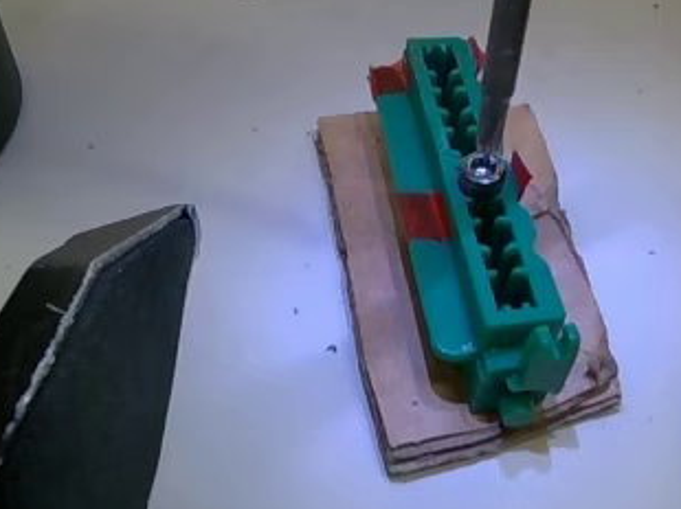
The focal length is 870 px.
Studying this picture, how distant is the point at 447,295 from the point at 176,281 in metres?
0.031

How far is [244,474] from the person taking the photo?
94mm

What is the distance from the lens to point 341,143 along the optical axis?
0.115 meters

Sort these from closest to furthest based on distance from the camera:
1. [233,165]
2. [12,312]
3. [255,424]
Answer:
[12,312] < [255,424] < [233,165]

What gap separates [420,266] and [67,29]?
76 millimetres

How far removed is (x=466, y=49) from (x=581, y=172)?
24mm

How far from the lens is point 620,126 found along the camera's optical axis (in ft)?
0.399

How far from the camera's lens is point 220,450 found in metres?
0.095

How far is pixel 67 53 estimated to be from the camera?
133 mm

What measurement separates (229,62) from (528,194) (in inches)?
2.10

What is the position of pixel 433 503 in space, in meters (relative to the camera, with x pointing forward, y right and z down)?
(0.091, 0.010, 0.026)

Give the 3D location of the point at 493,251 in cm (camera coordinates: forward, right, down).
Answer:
(9.4, 1.7, 0.0)

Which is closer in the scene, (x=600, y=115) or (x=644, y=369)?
(x=644, y=369)

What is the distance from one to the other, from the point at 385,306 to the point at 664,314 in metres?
0.034

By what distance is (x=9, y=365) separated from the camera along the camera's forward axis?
7.1 cm

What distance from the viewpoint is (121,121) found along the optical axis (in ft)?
0.408

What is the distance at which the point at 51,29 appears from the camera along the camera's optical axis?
0.447 feet

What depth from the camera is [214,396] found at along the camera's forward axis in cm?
9.9

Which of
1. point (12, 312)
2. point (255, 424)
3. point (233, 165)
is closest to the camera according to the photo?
point (12, 312)

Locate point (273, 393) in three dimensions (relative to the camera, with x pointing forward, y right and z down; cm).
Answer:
(9.9, -0.7, 1.5)

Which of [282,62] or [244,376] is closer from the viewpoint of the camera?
[244,376]

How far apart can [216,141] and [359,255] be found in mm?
31
